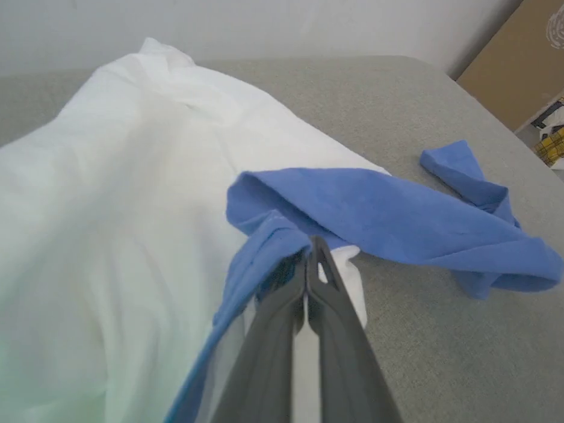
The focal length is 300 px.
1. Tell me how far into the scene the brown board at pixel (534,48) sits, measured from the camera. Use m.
Maybe 0.681 m.
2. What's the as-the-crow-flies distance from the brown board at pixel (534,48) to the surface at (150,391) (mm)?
It comes to 1039 mm.
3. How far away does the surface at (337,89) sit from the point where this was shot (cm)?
Somewhere near 34.3 cm.
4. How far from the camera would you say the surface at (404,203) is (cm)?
Maybe 17.5 cm.
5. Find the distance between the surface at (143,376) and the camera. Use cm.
It's about 13.4 cm away.
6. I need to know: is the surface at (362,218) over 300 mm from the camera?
no
